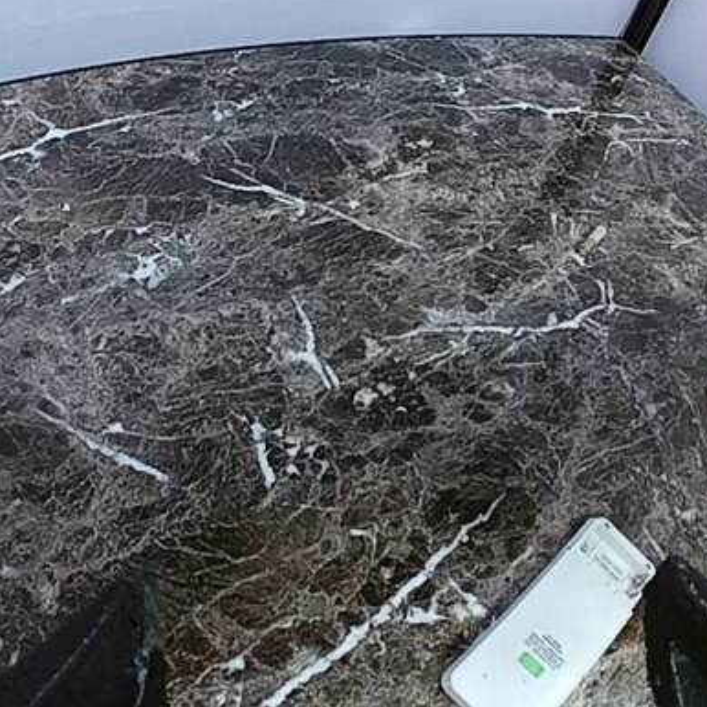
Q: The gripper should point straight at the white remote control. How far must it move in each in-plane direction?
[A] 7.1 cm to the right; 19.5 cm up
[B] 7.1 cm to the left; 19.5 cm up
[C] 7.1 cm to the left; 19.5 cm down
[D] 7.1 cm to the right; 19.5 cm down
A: [D]
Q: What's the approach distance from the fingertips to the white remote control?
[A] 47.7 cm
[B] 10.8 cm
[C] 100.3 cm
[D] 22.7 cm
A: [B]
